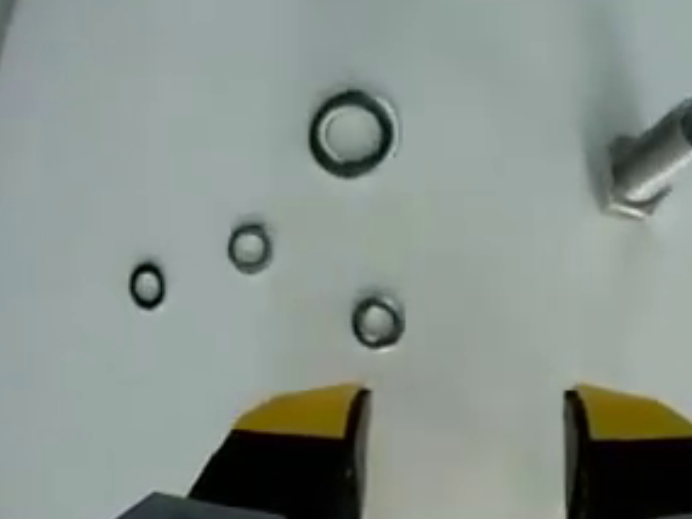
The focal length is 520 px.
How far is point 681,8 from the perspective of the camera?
176 millimetres

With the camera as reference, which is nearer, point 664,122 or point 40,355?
point 664,122

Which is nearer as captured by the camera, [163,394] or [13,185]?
[163,394]

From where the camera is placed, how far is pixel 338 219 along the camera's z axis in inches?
7.53

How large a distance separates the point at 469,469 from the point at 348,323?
0.229ft

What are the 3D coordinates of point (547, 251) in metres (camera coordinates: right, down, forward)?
(0.073, -0.002, 0.178)

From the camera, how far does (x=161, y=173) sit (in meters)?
0.205

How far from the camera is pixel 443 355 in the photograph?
7.11 inches

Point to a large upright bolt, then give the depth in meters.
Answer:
(666, 161), 0.126 meters

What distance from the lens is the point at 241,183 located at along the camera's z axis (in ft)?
0.651

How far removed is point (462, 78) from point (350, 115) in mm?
46

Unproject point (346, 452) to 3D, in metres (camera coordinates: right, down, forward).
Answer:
(-0.001, 0.035, 0.090)

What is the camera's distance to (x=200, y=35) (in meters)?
0.209

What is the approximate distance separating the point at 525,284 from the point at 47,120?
23.1cm

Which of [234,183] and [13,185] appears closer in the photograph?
[234,183]

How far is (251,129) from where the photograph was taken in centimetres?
20.0

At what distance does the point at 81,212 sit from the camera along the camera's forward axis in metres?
0.210

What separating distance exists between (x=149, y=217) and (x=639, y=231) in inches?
7.68
